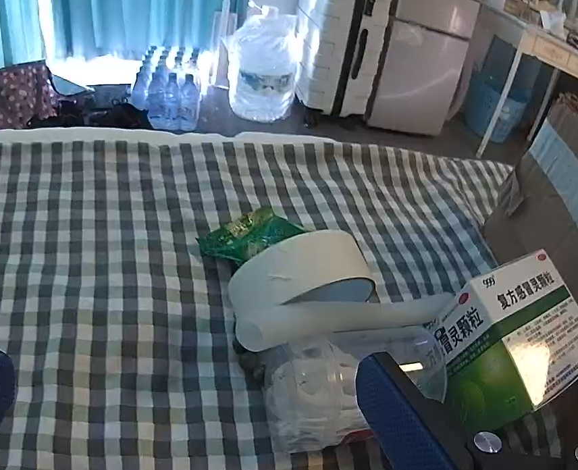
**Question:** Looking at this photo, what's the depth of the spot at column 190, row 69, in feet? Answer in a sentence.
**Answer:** The range from the camera to the spot at column 190, row 69 is 4.7ft.

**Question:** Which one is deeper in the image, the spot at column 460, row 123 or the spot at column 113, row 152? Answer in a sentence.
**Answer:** Between the spot at column 113, row 152 and the spot at column 460, row 123, the object deeper in the scene is the spot at column 460, row 123.

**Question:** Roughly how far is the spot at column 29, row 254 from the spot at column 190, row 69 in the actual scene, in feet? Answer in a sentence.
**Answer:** The 3D distance between the spot at column 29, row 254 and the spot at column 190, row 69 comes to 4.5ft.

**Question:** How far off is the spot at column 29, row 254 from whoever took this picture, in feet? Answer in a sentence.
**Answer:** The distance between the camera and the spot at column 29, row 254 comes out to 0.8ft.

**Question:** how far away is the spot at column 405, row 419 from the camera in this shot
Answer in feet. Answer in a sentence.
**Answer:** The camera is separated from the spot at column 405, row 419 by 0.3ft.

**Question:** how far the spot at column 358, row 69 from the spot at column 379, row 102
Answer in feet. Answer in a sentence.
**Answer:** The straight-line distance between the spot at column 358, row 69 and the spot at column 379, row 102 is 0.6ft.

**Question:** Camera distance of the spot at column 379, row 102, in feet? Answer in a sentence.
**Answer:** In this image, the depth of the spot at column 379, row 102 is roughly 5.6ft.

